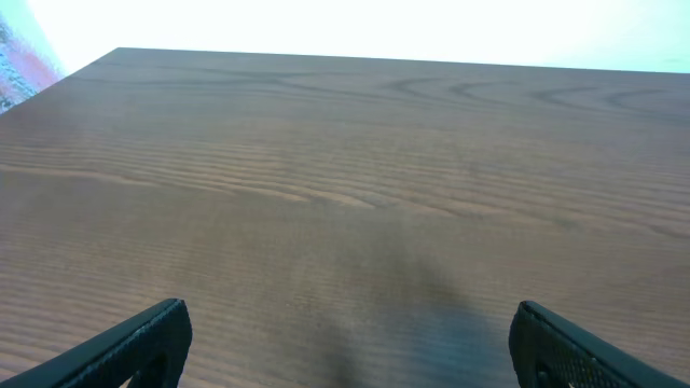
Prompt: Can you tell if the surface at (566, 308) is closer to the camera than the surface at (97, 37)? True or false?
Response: true

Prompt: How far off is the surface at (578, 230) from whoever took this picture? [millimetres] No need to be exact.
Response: around 298 millimeters

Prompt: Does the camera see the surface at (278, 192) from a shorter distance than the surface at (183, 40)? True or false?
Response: true

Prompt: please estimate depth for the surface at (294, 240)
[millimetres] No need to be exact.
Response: around 296 millimeters

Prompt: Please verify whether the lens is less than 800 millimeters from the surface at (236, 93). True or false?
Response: true

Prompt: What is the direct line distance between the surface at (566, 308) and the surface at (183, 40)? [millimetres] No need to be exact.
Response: around 707 millimeters

